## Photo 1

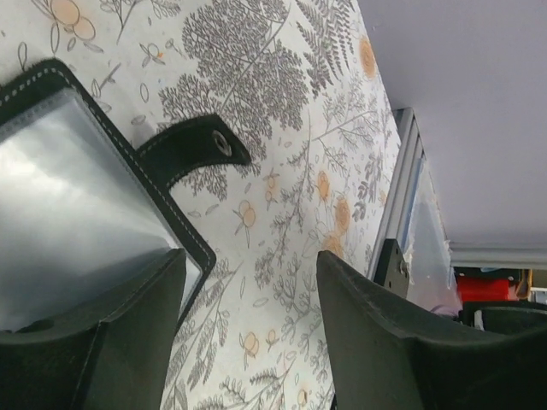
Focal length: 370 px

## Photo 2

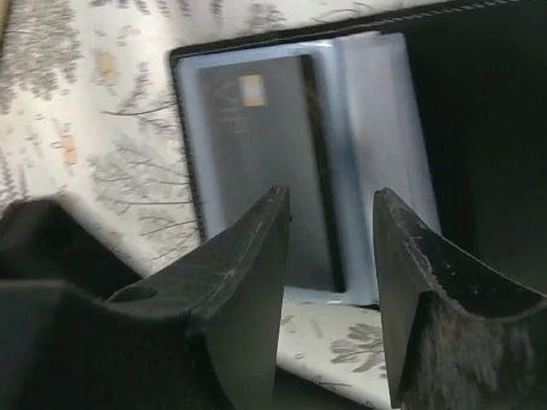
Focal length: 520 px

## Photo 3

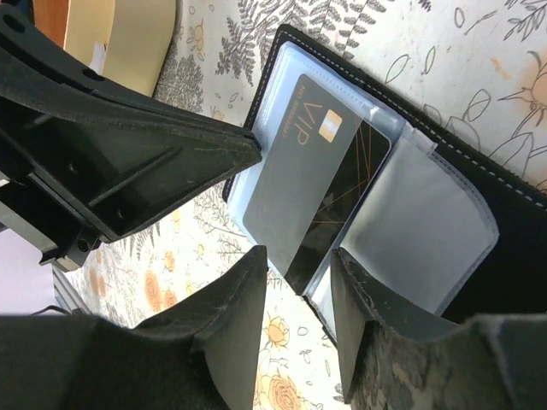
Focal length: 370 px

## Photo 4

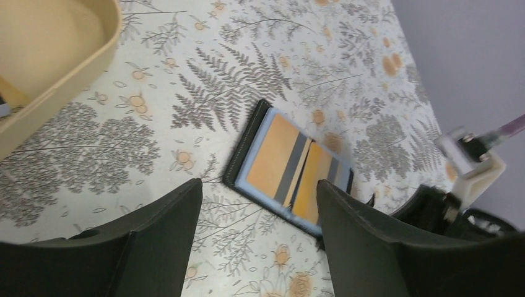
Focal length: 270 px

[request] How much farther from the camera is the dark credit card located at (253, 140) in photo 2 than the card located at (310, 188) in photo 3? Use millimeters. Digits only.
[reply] 31
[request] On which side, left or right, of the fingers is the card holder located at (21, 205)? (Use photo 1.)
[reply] left
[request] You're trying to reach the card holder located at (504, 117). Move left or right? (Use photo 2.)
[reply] right
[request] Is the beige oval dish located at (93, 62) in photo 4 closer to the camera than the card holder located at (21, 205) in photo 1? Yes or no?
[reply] no
